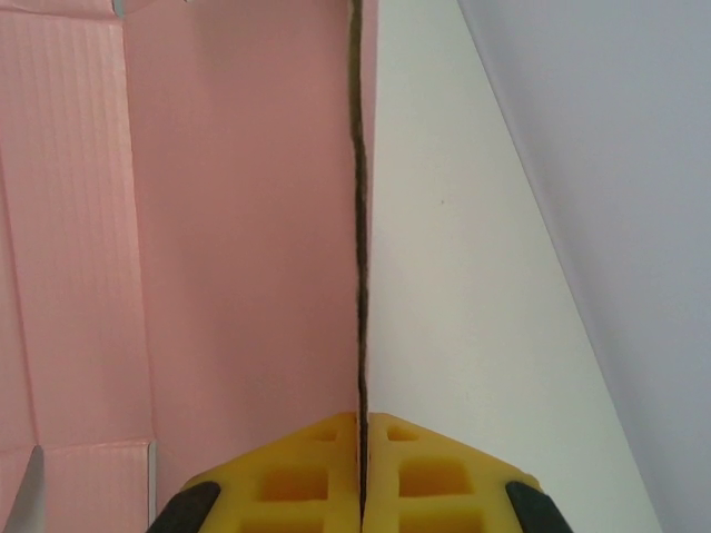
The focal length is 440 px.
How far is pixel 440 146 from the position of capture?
394mm

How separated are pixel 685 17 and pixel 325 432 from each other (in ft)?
1.683

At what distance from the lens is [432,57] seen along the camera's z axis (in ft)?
1.396

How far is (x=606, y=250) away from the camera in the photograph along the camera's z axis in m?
0.501

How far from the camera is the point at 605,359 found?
0.513 m

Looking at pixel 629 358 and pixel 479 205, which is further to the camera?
pixel 629 358

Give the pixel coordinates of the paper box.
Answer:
(244, 223)

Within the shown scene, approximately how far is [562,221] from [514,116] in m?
0.139

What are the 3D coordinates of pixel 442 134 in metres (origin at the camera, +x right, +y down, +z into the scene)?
(0.080, -0.122, 0.400)

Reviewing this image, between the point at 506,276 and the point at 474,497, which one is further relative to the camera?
the point at 506,276

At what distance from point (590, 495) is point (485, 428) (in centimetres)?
16.5

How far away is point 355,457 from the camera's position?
0.235 feet

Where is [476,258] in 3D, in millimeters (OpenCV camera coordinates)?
(107, -7, 383)

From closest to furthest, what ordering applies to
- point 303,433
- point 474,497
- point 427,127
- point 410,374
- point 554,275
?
1. point 474,497
2. point 303,433
3. point 410,374
4. point 427,127
5. point 554,275

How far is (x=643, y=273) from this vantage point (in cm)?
48.1

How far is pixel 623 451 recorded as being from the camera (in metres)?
0.465

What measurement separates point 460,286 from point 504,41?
338mm

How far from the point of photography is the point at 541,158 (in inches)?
20.40
